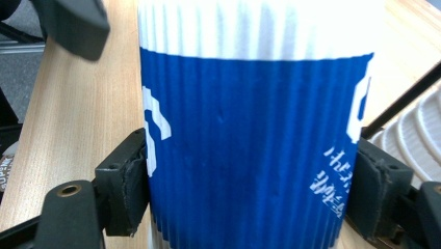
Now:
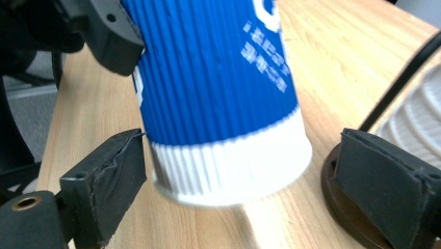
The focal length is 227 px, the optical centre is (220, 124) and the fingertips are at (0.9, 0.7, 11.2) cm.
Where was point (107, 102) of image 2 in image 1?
[101, 63]
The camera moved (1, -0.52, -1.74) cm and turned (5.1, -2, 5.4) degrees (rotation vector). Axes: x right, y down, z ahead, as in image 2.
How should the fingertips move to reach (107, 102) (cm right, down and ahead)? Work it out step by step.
Match in image 1: (101, 63)
Lens distortion: small
With the camera's turn undone = (101, 63) rotated by (-5.1, 2, -5.4) degrees = (109, 96)
Parallax in y = 96 - 102 = -6 px, too small to triangulate
Depth: about 25.4 cm
Right of the camera = (x - centre x) * depth / focal length = (107 - 220) * 25.4 / 227 = -12.6 cm
Down from the camera = (y - centre y) * depth / focal length = (102 - 124) * 25.4 / 227 = -2.5 cm
Offset = (right, down, depth) - fingertips = (-12.6, -2.5, 25.4) - (0.9, 0.7, 11.2) = (-13.5, -3.2, 14.2) cm
Would the fingertips close on that exact spot? no
